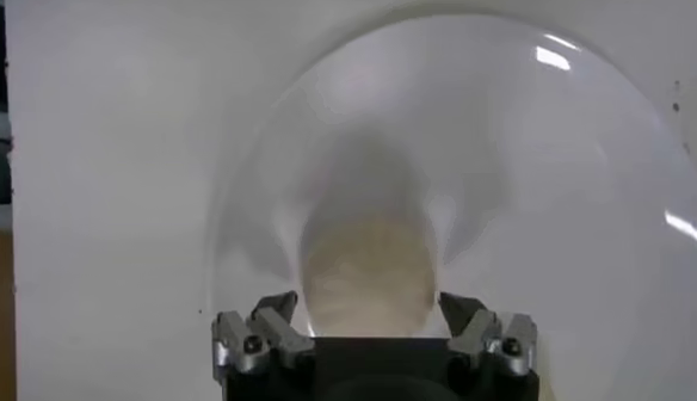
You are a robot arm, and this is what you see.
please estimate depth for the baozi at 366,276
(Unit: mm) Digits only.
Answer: 245
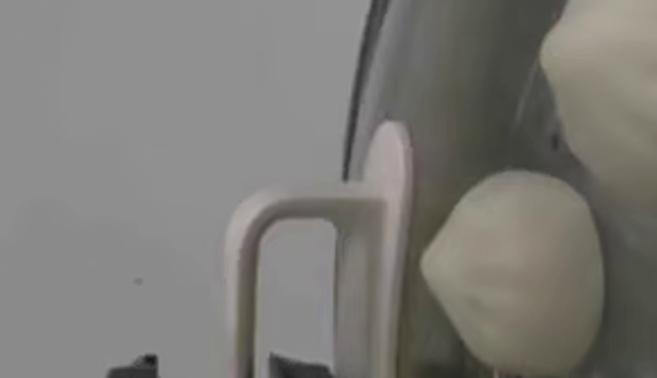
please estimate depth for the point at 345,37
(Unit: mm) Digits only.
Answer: 527
